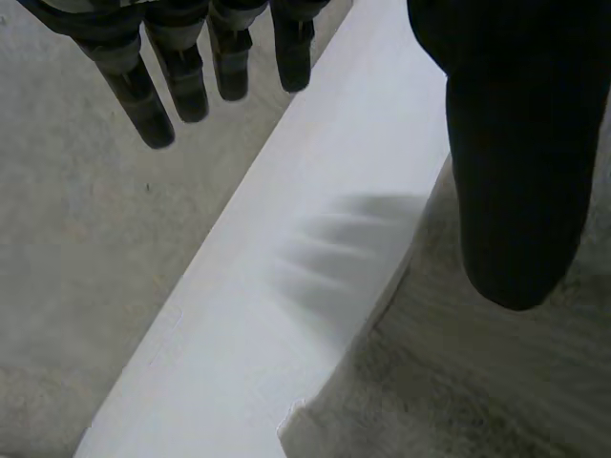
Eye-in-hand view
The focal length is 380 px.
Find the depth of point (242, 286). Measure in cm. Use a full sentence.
From the viewpoint of this photo, point (242, 286) is 39.9 centimetres away.

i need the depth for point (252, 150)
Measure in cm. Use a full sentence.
In this image, the depth of point (252, 150) is roughly 55.2 centimetres.

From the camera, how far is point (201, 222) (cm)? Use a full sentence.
Point (201, 222) sits 52.8 centimetres from the camera.

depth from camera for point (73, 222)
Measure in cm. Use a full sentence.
Point (73, 222) has a depth from the camera of 45.6 centimetres.

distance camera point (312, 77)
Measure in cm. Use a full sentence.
Judging by eye, point (312, 77) is 54.7 centimetres from the camera.

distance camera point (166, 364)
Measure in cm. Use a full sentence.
The scene depth at point (166, 364) is 42.4 centimetres.

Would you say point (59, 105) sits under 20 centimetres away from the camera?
No

